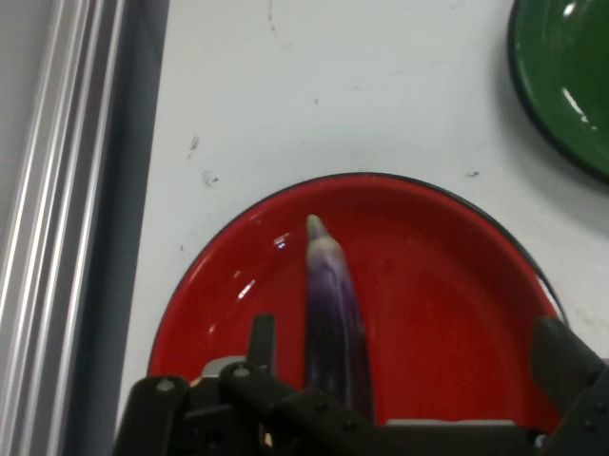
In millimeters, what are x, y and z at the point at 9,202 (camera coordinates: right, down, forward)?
(-274, -23, 540)

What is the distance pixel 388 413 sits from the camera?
1.035ft

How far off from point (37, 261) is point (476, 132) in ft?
1.242

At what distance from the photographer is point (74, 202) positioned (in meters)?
0.533

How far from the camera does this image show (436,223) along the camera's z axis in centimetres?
32.2

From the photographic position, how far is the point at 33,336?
18.94 inches

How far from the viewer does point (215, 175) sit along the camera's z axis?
1.381ft

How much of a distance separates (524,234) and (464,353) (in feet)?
0.243

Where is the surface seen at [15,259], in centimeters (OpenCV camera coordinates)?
(-25.2, 2.8, 50.5)

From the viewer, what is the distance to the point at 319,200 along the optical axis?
35.2cm

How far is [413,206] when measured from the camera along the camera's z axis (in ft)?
1.071

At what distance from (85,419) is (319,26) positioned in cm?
39.1

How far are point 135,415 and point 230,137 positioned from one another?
334 millimetres

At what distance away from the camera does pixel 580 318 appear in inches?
11.60

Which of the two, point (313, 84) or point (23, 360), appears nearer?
point (313, 84)

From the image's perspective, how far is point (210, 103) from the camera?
0.447 metres

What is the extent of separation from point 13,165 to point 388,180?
39.8 centimetres

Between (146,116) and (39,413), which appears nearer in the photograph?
(39,413)

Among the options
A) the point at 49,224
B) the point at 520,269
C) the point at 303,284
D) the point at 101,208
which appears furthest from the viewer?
the point at 101,208

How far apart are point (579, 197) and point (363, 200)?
11.7cm

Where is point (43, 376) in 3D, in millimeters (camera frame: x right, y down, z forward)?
(-215, 123, 477)

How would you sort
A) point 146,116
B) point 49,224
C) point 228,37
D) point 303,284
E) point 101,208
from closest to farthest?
point 303,284 < point 228,37 < point 49,224 < point 101,208 < point 146,116

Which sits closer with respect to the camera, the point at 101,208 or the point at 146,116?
the point at 101,208
